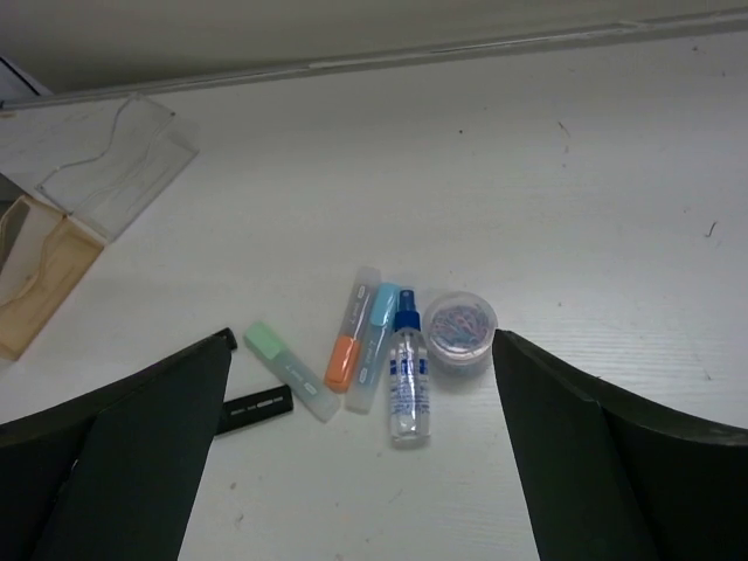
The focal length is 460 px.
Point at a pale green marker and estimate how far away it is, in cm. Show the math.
Location: (289, 369)
Opposite edges: (248, 328), (334, 413)
Apparent size = √((334 - 248)² + (413 - 328)²) = 121 px
Physical size ≈ 11.4 cm
Distance = focal length × physical size / apparent size = 460 × 11.4 / 121 = 43.3 cm
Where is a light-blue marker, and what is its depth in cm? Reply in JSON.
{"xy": [374, 331], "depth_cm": 41.3}
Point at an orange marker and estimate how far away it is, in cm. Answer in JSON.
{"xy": [348, 333], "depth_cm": 41.8}
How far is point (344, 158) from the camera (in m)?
0.52
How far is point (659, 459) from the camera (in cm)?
6.2
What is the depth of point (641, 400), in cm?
9.0
